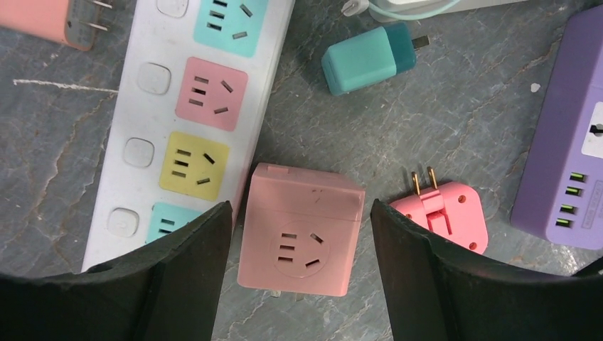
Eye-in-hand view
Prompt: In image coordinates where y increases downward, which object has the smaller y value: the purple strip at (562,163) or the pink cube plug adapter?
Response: the purple strip

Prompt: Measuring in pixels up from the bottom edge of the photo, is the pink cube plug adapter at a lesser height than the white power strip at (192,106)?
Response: yes

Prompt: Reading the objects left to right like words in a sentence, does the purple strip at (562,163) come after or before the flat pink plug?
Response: after

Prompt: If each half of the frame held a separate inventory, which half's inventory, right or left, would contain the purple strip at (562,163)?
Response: right

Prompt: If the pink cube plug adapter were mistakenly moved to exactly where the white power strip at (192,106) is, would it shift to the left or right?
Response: left

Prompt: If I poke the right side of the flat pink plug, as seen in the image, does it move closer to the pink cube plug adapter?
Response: yes

